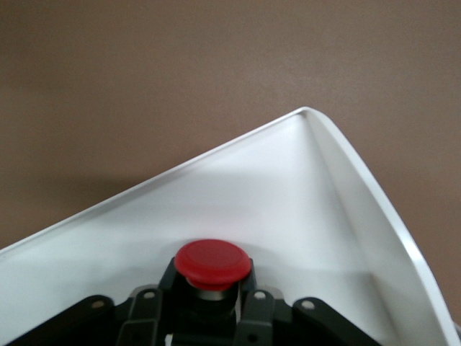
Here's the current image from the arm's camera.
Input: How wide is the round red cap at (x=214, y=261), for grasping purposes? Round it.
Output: 4 centimetres
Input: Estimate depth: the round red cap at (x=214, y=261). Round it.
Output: 13 centimetres
